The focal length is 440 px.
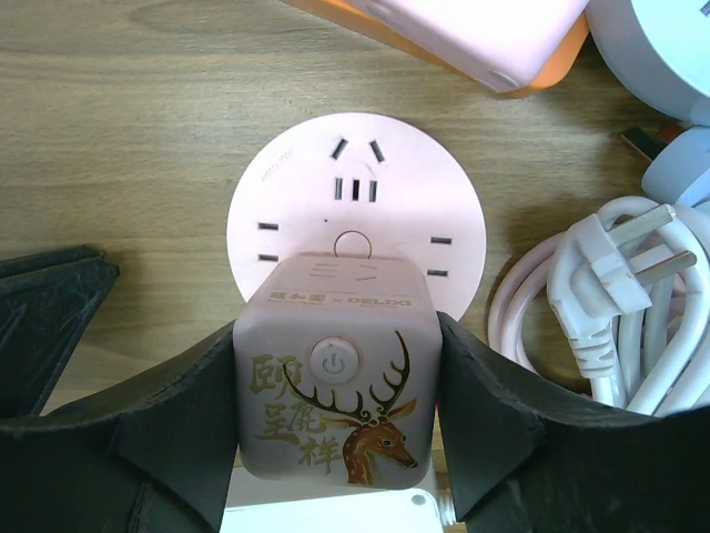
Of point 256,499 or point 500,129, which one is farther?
point 256,499

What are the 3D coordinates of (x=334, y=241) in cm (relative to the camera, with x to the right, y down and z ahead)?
(-0.9, -1.1, 16.6)

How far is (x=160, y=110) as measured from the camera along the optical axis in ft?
0.615

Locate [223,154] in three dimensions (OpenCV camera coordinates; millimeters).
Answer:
(-58, -50, 190)

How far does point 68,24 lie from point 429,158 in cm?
16.1

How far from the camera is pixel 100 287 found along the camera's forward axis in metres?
0.191

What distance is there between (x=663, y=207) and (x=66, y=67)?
23.4 cm

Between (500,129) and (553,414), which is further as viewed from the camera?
(500,129)

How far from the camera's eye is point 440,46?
0.376ft

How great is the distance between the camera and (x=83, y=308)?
0.610 feet

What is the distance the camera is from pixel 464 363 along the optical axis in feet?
0.337

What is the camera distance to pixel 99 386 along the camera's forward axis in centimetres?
23.9

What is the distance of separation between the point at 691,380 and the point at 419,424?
85 mm

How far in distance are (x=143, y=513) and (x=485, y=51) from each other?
118 mm

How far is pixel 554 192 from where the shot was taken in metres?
0.179

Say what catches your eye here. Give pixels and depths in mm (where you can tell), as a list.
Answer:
- cube plug (336,378): 115 mm
- white coiled cord (599,289)
- round pink socket (355,200): 160 mm

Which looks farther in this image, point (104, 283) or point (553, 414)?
point (104, 283)

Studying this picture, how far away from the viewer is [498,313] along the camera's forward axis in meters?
0.196
